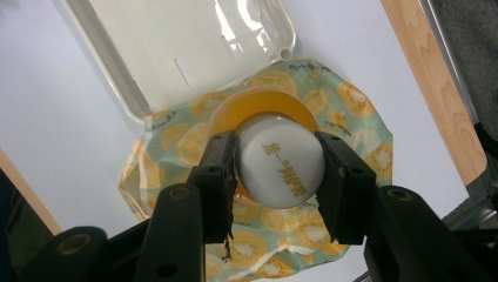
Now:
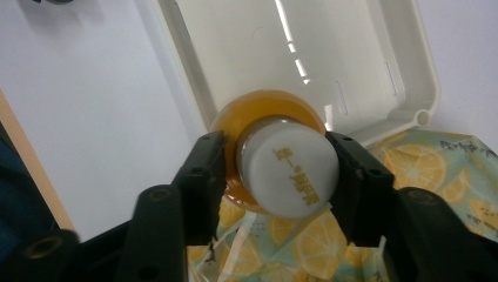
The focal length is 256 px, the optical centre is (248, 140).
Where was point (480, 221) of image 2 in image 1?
[335, 125]
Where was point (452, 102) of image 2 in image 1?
[322, 44]
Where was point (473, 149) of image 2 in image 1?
[313, 68]
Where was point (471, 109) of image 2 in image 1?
[339, 48]
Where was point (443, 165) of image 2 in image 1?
[292, 82]
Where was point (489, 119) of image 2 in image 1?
[354, 54]
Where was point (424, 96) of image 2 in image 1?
[288, 38]
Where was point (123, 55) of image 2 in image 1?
[43, 34]
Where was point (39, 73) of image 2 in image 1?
out of view
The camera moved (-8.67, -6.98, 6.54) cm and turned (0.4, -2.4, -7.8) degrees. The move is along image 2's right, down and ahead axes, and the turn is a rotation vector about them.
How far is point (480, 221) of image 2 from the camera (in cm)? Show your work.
In image 1: (335, 125)
Lens distortion: small
Without the rotation = (335, 125) rotated by (-0.4, 2.4, 7.8) degrees = (348, 139)
Parallax in x = 348 - 480 = -132 px
Pixels from centre = 348 - 248 = 100 px
Depth = (focal length · move right - pixels from centre · move ahead) / parallax = (256 · (-8.67) - 100 · 6.54) / (-132) = (-2219.52 - 654) / (-132) = -2873.52 / (-132) = 21.8 cm
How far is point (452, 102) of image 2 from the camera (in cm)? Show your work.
In image 1: (322, 44)
Lens distortion: small
Without the rotation = (322, 44) rotated by (-0.4, 2.4, 7.8) degrees = (346, 56)
Parallax in x = 346 - 452 = -106 px
Pixels from centre = 346 - 248 = 98 px
Depth = (focal length · move right - pixels from centre · move ahead) / parallax = (256 · (-8.67) - 98 · 6.54) / (-106) = (-2219.52 - 640.92) / (-106) = -2860.44 / (-106) = 27.0 cm
